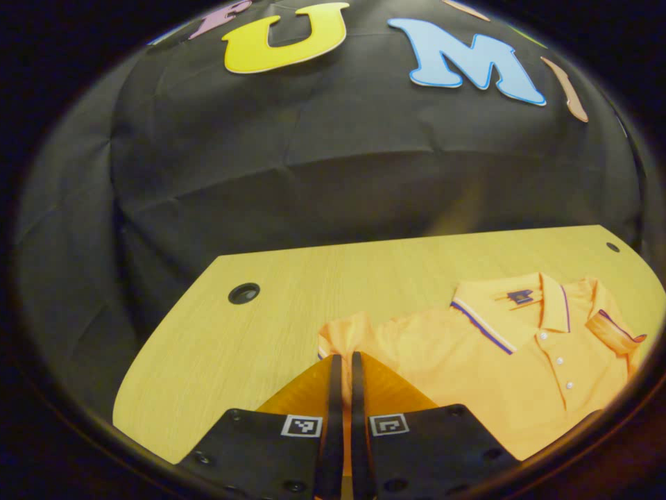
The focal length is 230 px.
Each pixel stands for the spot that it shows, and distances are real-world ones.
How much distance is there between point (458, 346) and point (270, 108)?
1.872 ft

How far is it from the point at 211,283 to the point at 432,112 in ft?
1.96

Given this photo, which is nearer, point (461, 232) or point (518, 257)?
point (518, 257)

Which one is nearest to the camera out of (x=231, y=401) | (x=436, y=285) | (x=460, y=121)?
(x=231, y=401)

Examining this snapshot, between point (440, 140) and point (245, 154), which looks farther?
point (245, 154)

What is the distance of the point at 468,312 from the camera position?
0.22 m

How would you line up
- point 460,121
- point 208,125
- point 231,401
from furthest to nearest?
point 208,125 → point 460,121 → point 231,401

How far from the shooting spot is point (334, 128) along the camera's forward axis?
392 millimetres

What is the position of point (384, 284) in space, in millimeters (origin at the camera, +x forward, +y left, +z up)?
(319, -76, -58)

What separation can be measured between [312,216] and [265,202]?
0.375ft

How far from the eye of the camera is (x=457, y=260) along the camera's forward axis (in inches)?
13.44

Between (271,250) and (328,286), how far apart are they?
0.25 m

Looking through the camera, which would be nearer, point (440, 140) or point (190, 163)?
point (440, 140)

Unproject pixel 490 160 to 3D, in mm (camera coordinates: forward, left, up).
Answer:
(361, -342, 228)

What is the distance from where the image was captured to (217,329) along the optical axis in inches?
10.68

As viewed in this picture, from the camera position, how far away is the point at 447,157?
1.254 ft

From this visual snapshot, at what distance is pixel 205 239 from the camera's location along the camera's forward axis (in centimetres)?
52.1

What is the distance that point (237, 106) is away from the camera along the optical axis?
1.215ft

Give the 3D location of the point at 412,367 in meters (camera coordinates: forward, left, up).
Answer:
(0.177, -0.076, -0.129)

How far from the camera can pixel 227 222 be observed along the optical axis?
19.67 inches

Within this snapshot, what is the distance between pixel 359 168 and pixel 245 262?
0.33 metres

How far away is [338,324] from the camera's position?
18.8cm

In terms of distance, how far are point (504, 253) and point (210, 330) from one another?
527 mm
